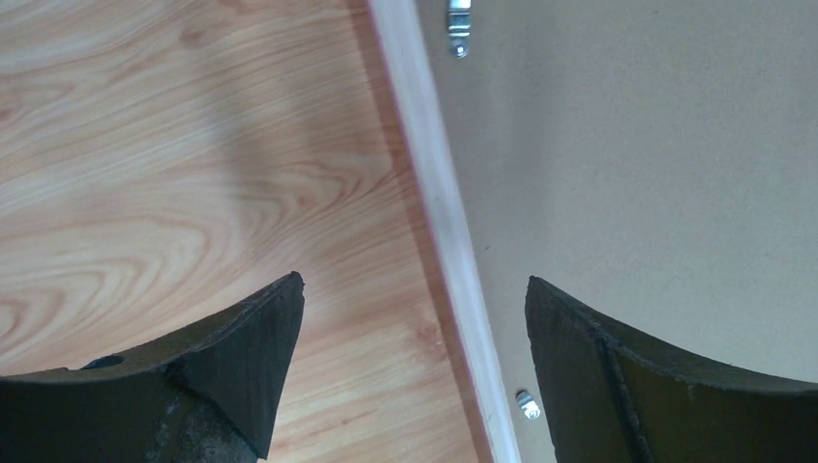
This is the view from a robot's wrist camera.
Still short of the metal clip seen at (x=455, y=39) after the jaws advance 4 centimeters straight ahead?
yes

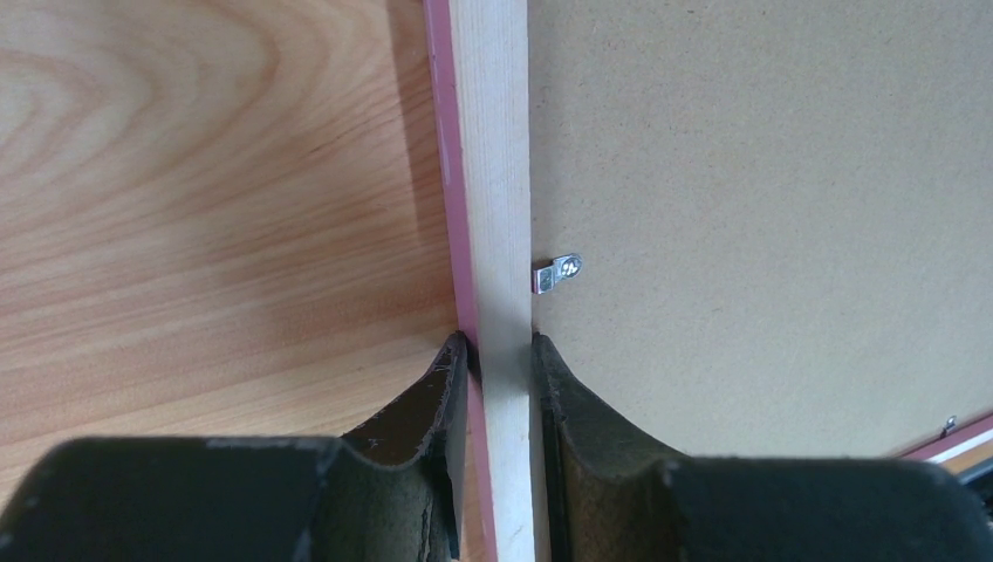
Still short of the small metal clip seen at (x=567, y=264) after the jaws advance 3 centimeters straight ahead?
no

